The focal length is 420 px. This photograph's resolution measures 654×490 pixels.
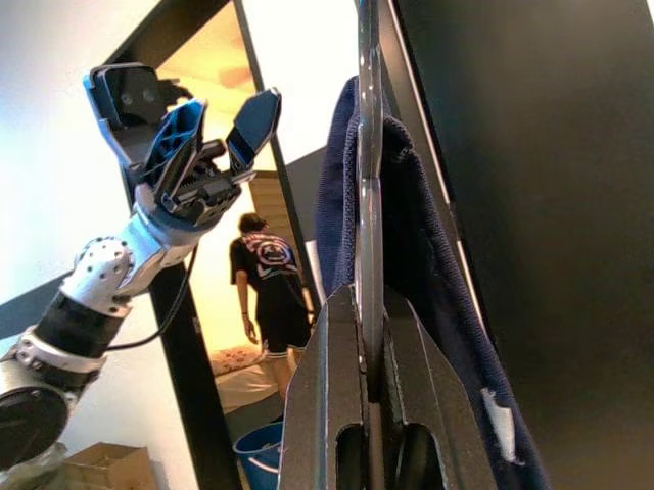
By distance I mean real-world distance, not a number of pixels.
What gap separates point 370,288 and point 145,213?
237 mm

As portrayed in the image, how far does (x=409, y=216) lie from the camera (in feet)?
0.37

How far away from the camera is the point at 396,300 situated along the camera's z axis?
3.44 inches

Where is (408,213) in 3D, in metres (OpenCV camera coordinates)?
(0.022, -0.007, 0.112)

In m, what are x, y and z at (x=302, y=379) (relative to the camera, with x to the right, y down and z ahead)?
(-0.004, 0.024, 0.071)

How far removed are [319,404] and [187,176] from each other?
0.23 meters

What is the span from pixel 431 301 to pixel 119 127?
0.26 m

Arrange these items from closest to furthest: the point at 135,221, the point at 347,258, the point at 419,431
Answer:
the point at 419,431
the point at 347,258
the point at 135,221

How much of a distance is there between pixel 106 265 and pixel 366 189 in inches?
10.88

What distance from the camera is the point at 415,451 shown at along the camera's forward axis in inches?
2.54

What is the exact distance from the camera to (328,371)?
0.231 feet

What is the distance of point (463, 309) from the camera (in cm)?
10.8

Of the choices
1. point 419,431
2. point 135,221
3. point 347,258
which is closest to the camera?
point 419,431

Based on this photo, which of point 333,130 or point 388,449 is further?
point 333,130

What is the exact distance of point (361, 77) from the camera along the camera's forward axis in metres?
0.09

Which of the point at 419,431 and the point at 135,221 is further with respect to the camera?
the point at 135,221

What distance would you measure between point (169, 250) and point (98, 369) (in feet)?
0.43

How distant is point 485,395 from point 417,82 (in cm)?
88.5

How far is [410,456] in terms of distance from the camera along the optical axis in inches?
2.56

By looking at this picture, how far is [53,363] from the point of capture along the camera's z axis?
31.7cm

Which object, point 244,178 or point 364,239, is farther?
point 244,178

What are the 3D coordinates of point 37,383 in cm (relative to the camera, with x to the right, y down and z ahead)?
(-21.9, 11.1, 31.3)

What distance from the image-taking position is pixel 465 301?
10.9cm
